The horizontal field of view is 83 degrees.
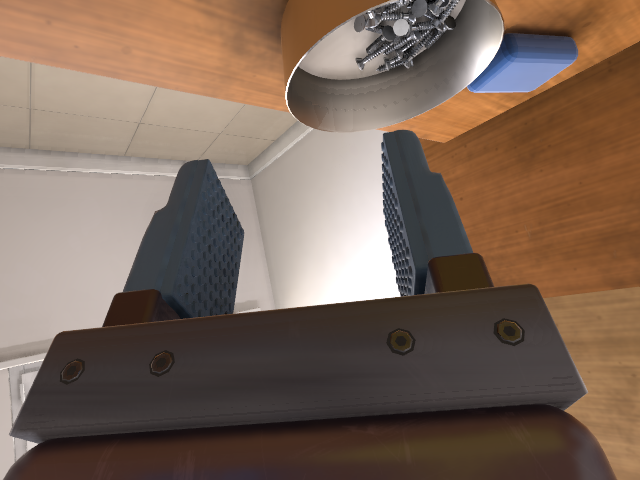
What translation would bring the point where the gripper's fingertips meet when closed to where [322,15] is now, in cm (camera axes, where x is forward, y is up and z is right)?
(0.4, 6.5, 0.6)

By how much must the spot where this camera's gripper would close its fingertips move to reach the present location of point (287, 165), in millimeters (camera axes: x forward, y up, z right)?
(1996, 418, -185)

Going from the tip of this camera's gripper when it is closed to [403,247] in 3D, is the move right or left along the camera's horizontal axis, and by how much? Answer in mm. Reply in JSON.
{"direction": "right", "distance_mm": 26}

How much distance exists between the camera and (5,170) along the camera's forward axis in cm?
165.6

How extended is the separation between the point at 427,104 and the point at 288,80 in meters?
0.095

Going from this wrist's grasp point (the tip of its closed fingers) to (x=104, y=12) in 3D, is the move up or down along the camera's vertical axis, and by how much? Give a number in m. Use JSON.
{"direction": "up", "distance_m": 0.072}

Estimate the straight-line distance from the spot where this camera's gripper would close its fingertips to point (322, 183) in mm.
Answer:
1788

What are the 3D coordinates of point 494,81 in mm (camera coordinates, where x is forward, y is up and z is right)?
(229, 100, 110)

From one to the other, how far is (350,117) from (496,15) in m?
0.089

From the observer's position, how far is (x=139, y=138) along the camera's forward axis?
1.838m

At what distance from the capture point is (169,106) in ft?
5.340

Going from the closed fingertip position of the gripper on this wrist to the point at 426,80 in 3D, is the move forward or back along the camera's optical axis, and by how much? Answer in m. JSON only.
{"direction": "forward", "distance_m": 0.079}

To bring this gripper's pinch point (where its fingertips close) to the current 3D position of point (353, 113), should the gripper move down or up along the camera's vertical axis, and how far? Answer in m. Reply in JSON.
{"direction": "up", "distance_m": 0.058}

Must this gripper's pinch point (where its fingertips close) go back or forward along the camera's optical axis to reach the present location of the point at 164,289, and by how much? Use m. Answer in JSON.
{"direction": "back", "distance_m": 0.044}

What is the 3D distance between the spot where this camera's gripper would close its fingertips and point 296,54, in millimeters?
58

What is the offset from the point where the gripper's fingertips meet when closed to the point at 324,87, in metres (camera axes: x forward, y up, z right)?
(0.082, 0.071, 0.008)

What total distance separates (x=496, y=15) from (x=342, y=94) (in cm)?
9.0

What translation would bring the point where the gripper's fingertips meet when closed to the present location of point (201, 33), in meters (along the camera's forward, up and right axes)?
(0.035, 0.075, -0.048)

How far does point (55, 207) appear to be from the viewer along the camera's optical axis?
1.738m

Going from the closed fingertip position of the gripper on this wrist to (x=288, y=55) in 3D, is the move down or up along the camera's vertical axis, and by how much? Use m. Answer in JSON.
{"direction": "up", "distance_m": 0.060}
